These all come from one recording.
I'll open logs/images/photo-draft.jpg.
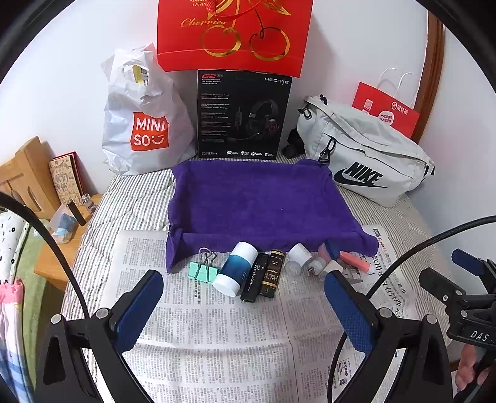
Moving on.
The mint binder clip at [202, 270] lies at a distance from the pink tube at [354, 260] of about 10.1 inches.
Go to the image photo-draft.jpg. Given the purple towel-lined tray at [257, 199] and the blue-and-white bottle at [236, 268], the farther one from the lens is the purple towel-lined tray.
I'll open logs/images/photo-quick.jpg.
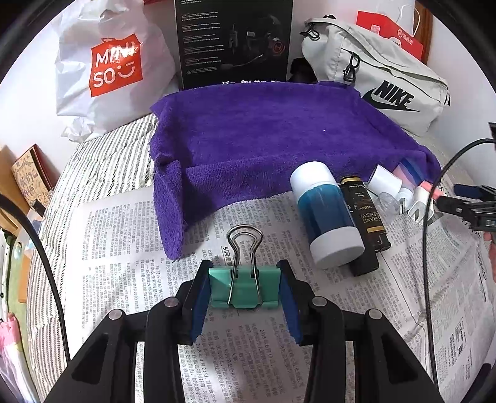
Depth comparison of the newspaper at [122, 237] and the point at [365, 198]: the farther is the point at [365, 198].
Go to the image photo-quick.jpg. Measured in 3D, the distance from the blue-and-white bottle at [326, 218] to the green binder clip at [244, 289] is 2.6 inches.
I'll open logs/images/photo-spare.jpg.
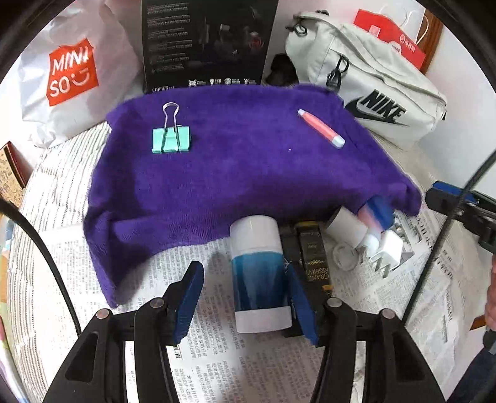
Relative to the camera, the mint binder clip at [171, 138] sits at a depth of 7.5 inches.
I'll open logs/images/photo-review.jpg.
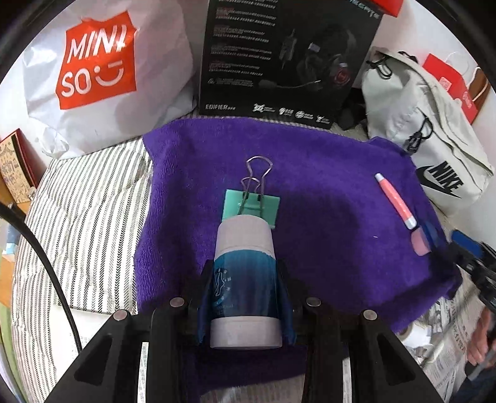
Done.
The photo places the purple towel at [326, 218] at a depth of 6.7 inches.
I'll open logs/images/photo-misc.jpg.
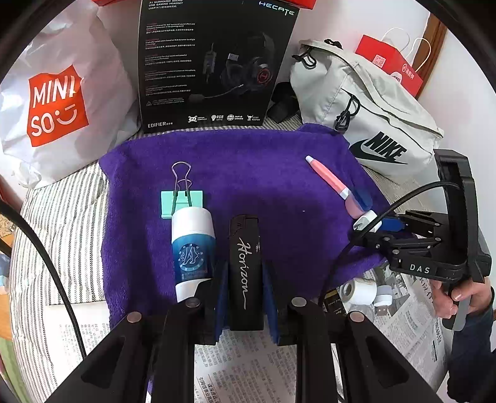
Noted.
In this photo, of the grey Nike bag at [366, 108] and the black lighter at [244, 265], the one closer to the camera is the black lighter.
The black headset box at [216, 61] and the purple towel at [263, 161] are 6.4 inches apart.
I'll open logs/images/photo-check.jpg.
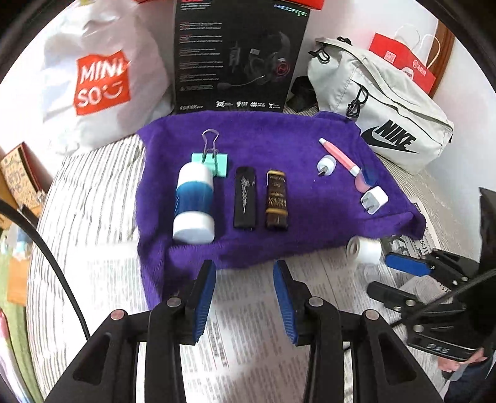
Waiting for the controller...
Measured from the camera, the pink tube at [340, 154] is 10.9 inches away.
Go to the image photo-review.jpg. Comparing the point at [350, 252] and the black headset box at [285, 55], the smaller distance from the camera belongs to the point at [350, 252].
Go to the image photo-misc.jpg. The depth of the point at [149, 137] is 8.0 inches.
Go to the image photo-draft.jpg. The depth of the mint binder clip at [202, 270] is 10.0 inches.
